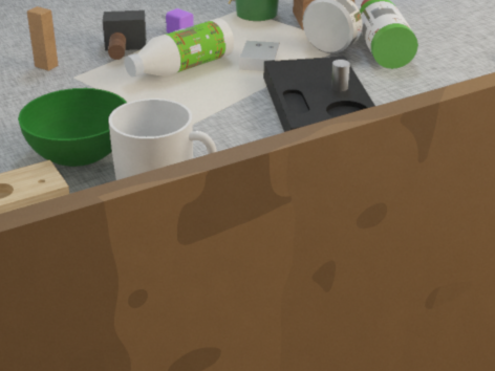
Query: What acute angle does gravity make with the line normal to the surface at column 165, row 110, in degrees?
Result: 90
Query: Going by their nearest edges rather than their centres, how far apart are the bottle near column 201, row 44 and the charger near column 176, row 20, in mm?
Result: 59
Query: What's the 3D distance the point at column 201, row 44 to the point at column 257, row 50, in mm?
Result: 86
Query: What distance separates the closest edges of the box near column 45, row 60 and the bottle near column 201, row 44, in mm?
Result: 119
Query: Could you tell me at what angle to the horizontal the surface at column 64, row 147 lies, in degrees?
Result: 80
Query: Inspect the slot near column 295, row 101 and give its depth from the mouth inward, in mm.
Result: 6
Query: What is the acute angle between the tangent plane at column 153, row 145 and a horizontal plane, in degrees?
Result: 90
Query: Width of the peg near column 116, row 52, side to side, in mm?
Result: 24
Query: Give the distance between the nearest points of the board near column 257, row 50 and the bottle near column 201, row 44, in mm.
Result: 14
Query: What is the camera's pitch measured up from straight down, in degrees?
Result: 56
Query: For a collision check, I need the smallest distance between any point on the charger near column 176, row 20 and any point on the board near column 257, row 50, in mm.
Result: 109
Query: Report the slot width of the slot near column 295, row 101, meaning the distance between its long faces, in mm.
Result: 26
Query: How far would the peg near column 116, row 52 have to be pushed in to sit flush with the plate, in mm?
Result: 46
